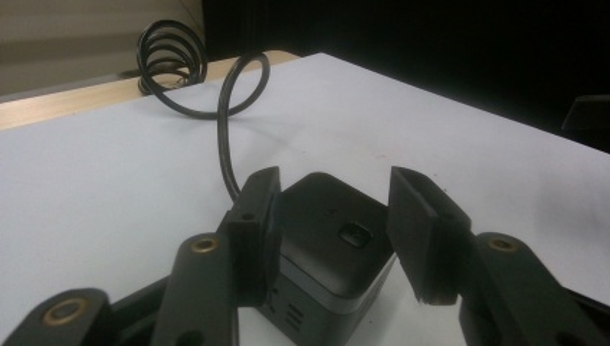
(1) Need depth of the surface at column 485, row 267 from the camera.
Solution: 6.0 cm
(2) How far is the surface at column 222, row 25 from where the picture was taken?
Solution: 154.4 cm
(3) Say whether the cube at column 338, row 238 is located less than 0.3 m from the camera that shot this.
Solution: yes
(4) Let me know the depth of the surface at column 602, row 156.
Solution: 37.6 cm
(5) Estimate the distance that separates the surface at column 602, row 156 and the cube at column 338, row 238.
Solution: 42.5 cm
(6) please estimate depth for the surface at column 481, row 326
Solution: 6.3 cm
